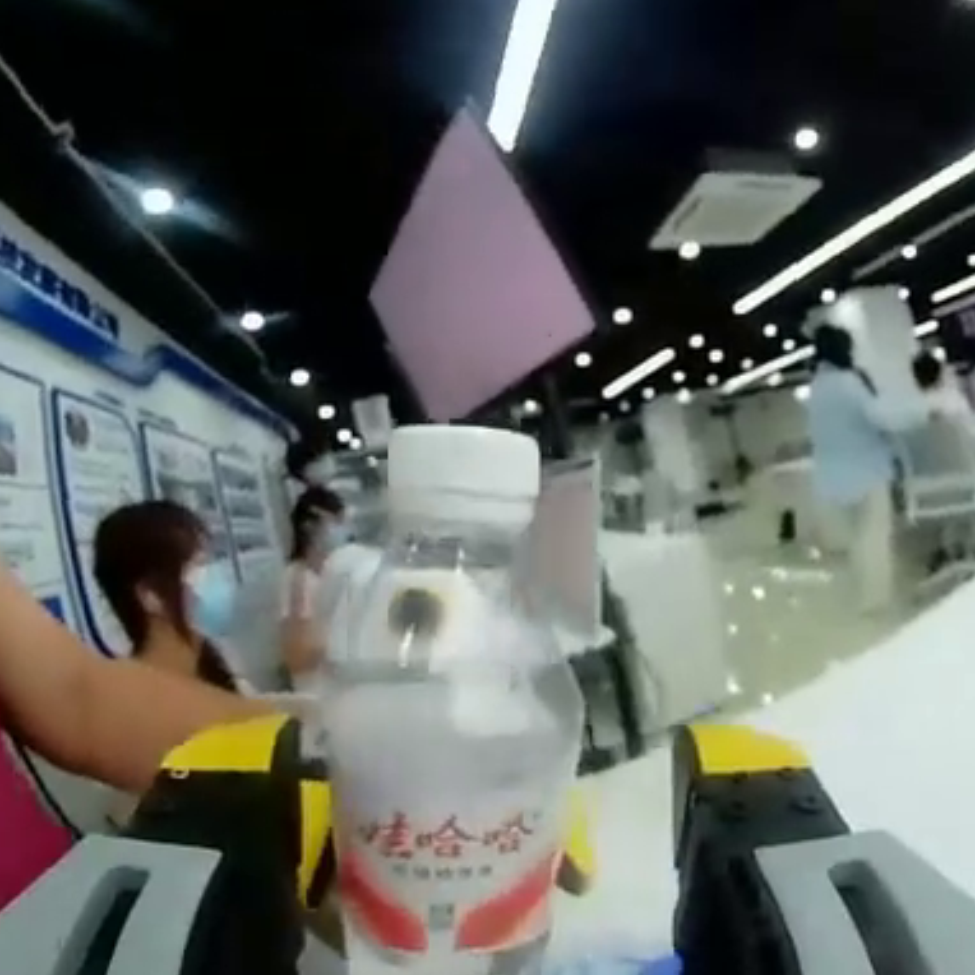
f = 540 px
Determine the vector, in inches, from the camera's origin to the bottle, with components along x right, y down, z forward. (-0.2, 1.7, 4.0)
